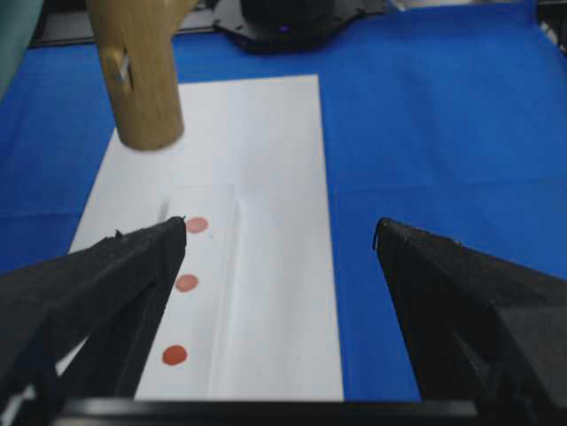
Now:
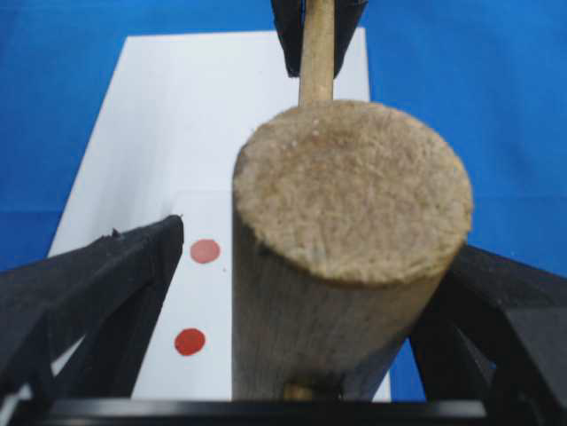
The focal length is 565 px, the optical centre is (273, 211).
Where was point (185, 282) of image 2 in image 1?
hidden
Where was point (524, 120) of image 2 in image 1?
[441, 134]
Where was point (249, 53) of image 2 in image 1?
[227, 95]
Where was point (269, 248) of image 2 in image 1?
moved
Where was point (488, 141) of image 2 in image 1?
[413, 149]
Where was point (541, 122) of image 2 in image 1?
[453, 135]
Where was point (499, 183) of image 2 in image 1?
[420, 177]
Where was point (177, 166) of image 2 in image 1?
[172, 175]
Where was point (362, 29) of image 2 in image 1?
[316, 75]
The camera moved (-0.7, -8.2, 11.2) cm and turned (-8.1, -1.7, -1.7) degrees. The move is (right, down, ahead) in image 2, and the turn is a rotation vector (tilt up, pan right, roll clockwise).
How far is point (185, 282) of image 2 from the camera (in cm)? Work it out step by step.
Same point in image 1: hidden, so can't triangulate
Depth ≈ 34.9 cm
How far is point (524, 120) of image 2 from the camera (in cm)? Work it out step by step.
Same point in image 1: (441, 134)
Lens distortion: small
With the camera's turn undone = (441, 134) rotated by (8.1, 1.7, 1.7) degrees = (468, 55)
Shift in y = 55 - 120 = -65 px
Pixels from centre = 55 - 211 = -156 px
Depth = (focal length * move down - pixels from centre * move ahead) / shift = (565 * (-8.2) - (-156) * 11.2) / (-65) = (-4633 - (-1747.2)) / (-65) = -2885.8 / (-65) = 44.4 cm
